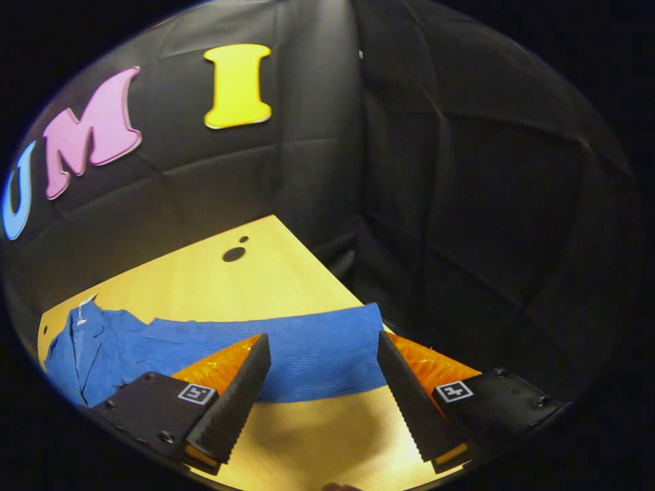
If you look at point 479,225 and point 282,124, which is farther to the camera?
point 282,124

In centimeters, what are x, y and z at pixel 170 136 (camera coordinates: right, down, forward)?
(-34.8, -28.6, 33.4)

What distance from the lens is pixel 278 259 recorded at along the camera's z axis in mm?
395

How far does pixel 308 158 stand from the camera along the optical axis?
1.802ft

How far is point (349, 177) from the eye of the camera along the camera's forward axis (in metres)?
0.632

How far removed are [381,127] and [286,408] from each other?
0.655m

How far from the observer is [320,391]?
0.540ft

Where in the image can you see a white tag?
(81,320)

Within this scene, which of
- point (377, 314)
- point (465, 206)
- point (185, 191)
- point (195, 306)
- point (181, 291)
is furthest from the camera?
point (185, 191)

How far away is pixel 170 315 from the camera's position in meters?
0.275

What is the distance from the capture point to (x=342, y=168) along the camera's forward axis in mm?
605

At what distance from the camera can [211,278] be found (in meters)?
0.361

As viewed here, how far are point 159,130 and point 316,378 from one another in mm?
590

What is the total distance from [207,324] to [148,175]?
41.6 cm

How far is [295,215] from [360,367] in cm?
52.0

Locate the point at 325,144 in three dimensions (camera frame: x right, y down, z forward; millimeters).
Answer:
(-2, -318, 544)

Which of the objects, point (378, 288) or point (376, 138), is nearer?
point (376, 138)

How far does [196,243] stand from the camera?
19.78 inches

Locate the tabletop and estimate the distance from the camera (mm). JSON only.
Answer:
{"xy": [199, 279], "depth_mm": 361}
